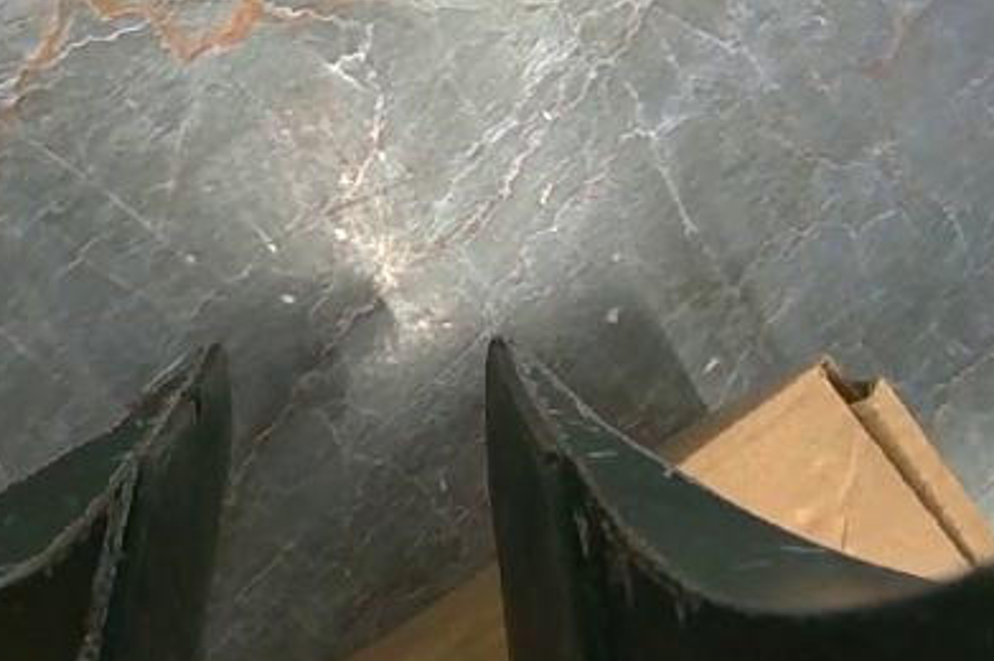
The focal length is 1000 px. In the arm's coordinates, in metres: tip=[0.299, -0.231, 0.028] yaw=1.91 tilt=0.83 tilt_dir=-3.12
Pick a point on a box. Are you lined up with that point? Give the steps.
Box: pixel (789, 471)
Where the gripper would land if lowered vertically: (317, 351)
Error right in the image ≈ 0.057 m
Error up in the image ≈ -0.014 m
Image right, in the arm's axes = (cos(yaw), sin(yaw)) = (cos(1.91), sin(1.91)) = (-0.333, 0.943)
Image up, in the arm's axes = (-sin(yaw), cos(yaw)) = (-0.943, -0.333)
Move = error right × image right + error up × image up = 0.057 × (-0.333, 0.943) + (-0.014) × (-0.943, -0.333) = (-0.006, 0.058) m
New position = tip + move = (0.299, -0.231) + (-0.006, 0.058) = (0.293, -0.173) m
Length of the move = √((-0.006)² + 0.058²) = 0.058 m
Lined up (within 0.02 m)? 0.058 ≥ 0.02, so no
